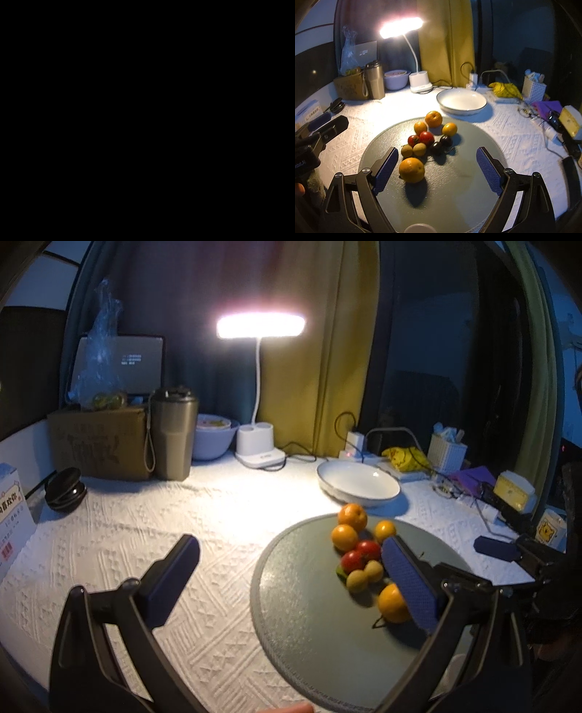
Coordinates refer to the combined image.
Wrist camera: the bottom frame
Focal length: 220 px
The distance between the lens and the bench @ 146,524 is 255 mm.
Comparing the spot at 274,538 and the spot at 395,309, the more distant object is the spot at 395,309.
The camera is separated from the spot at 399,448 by 552 mm.
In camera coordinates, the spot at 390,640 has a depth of 154 mm.
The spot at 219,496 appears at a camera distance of 356 mm.
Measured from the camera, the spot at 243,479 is 424 mm away.
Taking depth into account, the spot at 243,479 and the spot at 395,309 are 679 mm apart.
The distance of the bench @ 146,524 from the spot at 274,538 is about 181 mm.
